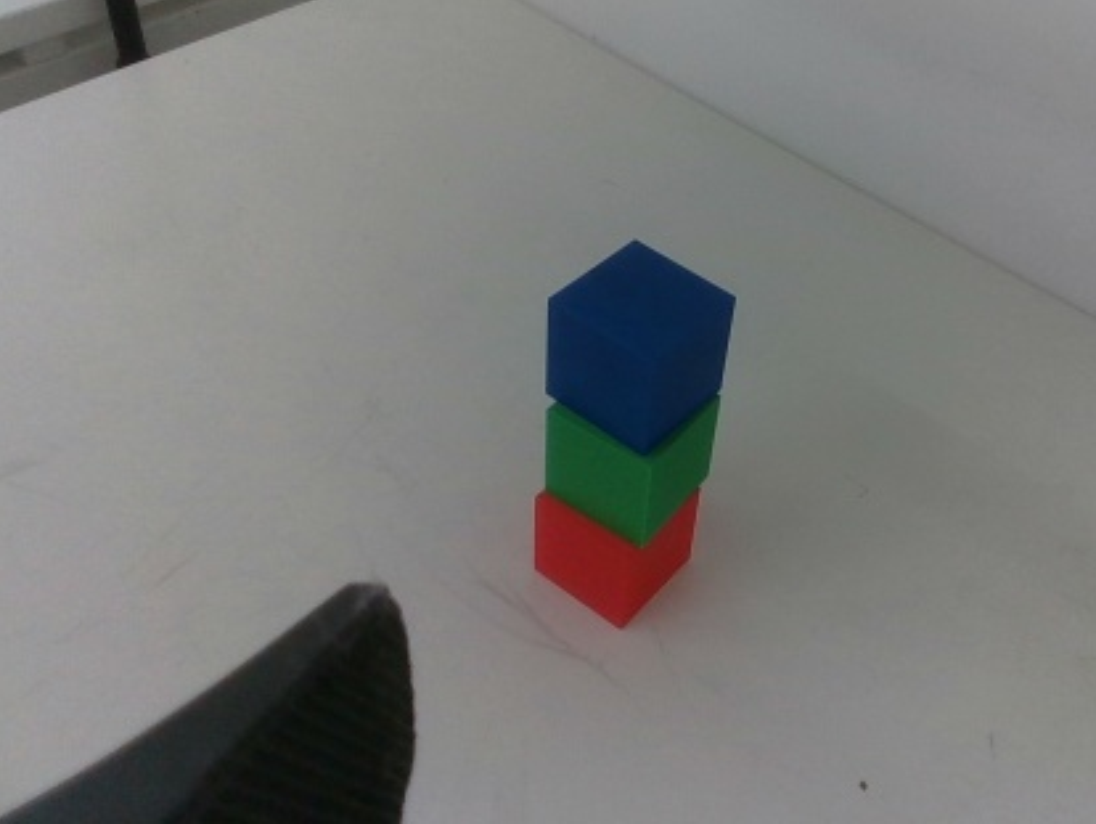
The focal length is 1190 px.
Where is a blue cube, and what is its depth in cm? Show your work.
Position in the image: (641, 319)
Opposite edges: (553, 295), (717, 393)
Apparent size = √((717 - 553)² + (393 - 295)²) = 191 px
Physical size ≈ 7.3 cm
Depth = focal length · physical size / apparent size = 1190 · 7.3 / 191 = 45.5 cm
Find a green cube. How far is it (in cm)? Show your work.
Position in the image: (623, 488)
Opposite edges: (546, 476), (707, 470)
Apparent size = √((707 - 546)² + (476 - 470)²) = 161 px
Physical size ≈ 6.4 cm
Depth = focal length · physical size / apparent size = 1190 · 6.4 / 161 = 47.3 cm
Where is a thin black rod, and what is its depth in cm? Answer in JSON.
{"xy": [128, 25], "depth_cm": 83.4}
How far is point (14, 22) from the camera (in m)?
0.811
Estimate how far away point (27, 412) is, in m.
0.554
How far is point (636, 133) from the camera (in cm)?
78.3
